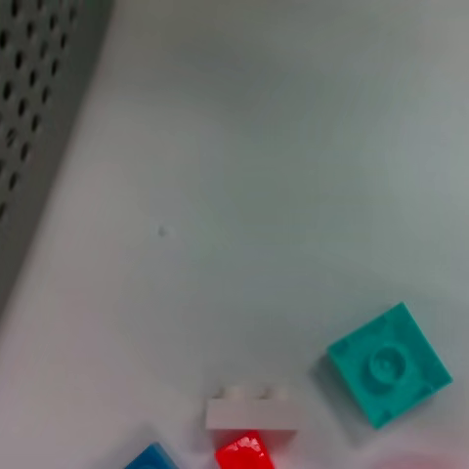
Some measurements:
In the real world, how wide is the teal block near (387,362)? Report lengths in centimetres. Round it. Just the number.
3
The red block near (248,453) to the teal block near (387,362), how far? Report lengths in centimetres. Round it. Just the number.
6
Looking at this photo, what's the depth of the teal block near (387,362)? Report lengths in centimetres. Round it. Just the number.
21
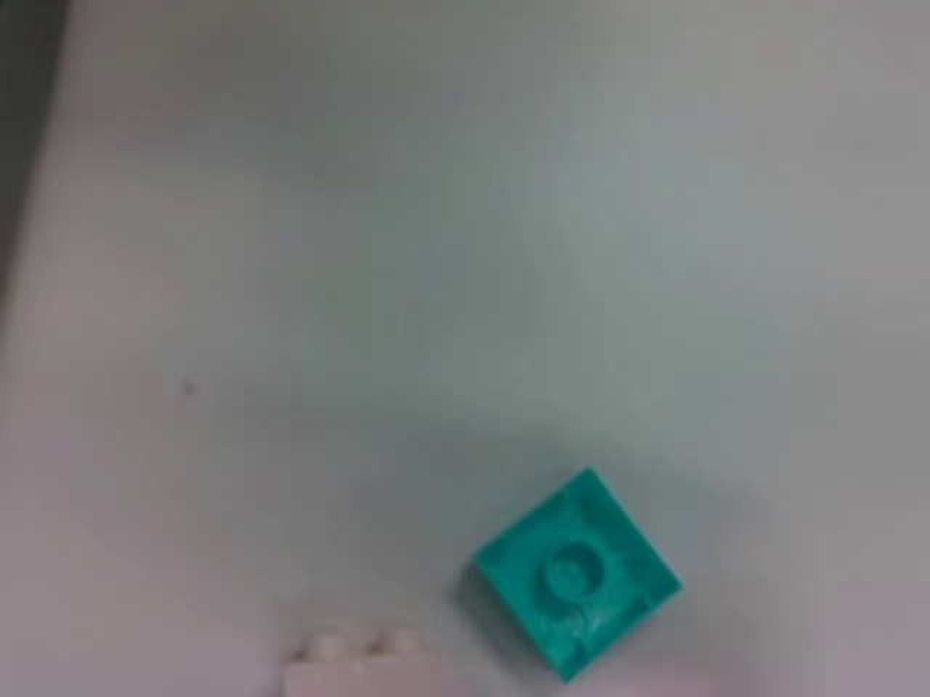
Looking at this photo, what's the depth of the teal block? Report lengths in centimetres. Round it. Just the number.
19
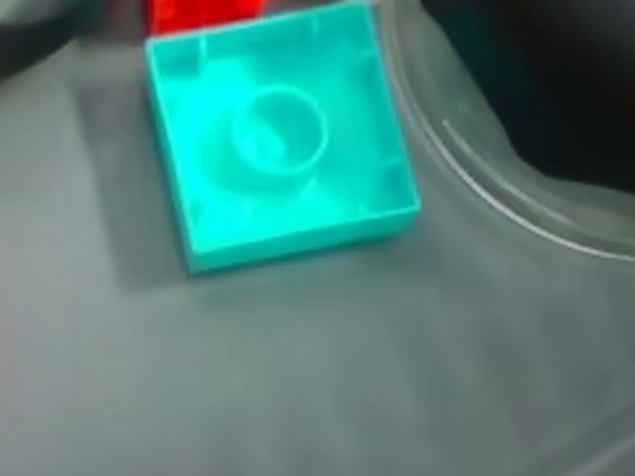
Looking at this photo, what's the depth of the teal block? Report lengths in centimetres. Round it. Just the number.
22
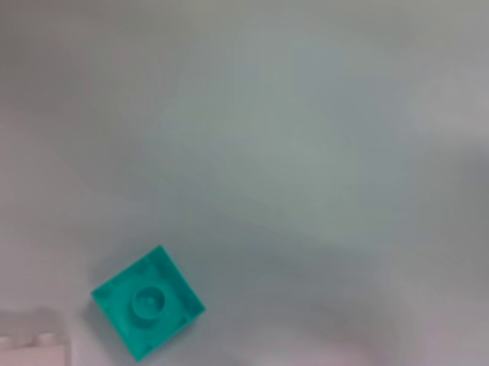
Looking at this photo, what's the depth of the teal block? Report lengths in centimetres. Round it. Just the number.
18
